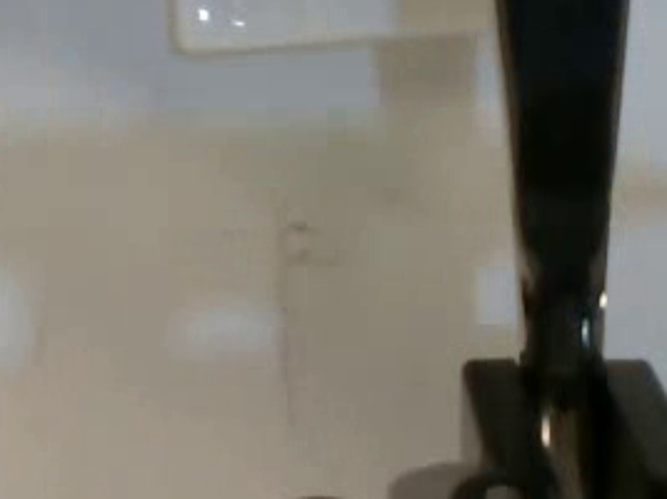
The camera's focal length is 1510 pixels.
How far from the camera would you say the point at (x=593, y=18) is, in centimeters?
16.7 cm
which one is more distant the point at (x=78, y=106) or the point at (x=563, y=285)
the point at (x=78, y=106)
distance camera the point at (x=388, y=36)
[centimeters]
25.1 cm
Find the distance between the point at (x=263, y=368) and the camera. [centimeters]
27.4 cm
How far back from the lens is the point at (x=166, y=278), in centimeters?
27.4 cm
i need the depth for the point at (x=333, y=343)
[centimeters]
27.2 cm
